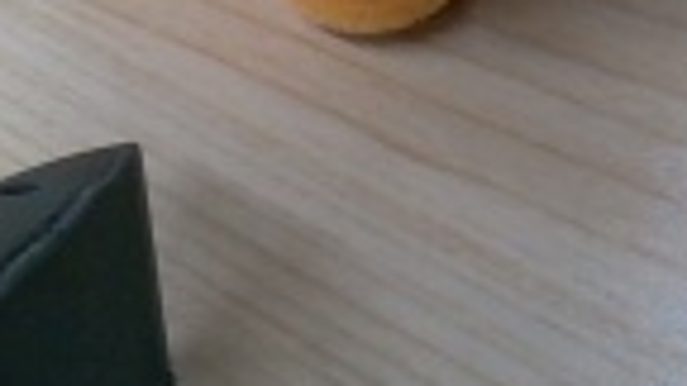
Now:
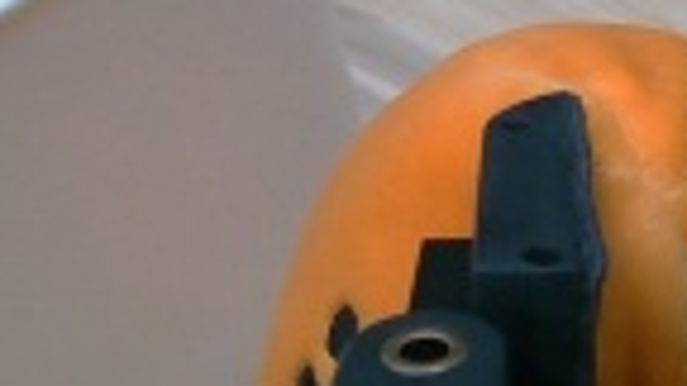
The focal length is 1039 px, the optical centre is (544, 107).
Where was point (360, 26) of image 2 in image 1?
out of view
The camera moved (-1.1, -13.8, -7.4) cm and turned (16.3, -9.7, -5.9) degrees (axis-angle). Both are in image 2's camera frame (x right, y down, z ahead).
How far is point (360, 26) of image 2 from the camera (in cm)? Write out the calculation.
Same point in image 1: out of view, so can't triangulate
Estimated depth ≈ 37.9 cm
